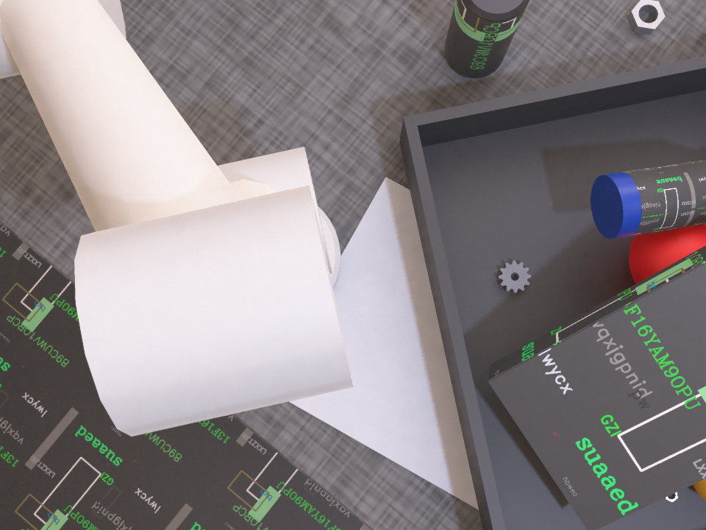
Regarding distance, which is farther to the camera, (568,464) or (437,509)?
(437,509)

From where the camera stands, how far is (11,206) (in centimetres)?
77.2

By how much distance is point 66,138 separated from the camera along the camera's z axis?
44.4cm

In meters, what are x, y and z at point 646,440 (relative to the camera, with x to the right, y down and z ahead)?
(0.217, 0.130, 0.659)

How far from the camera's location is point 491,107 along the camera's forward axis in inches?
27.54

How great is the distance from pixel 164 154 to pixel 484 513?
0.427m

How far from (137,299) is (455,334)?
1.270 feet

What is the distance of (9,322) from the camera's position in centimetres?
154.9

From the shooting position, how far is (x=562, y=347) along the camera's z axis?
0.653 meters

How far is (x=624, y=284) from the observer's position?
75.3 cm

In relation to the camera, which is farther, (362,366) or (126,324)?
(362,366)

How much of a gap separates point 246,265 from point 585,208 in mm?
498

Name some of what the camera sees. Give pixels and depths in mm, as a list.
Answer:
- gear (520,277): 746 mm

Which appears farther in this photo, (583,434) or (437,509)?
(437,509)

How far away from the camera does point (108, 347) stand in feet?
1.063

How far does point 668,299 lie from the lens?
0.629 m

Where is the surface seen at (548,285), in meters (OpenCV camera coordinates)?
(0.165, 0.017, 0.754)

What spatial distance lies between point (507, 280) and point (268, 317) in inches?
17.73
